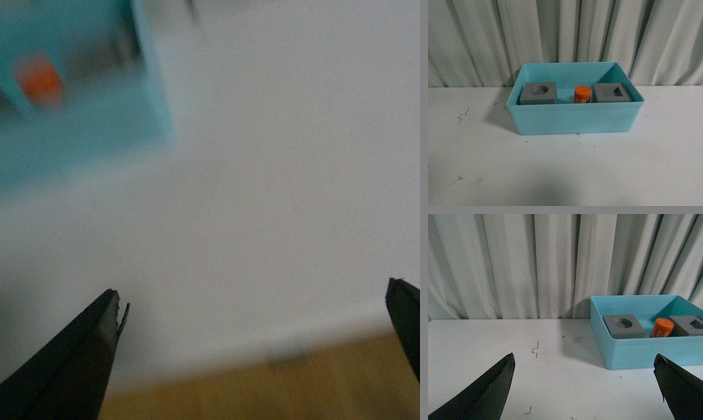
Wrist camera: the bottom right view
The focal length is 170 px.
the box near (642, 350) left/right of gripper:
Right
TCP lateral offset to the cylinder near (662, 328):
Right: 24.3 cm
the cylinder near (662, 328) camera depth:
44.1 cm
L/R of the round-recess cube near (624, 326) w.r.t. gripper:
Right
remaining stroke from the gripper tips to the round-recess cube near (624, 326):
31.7 cm
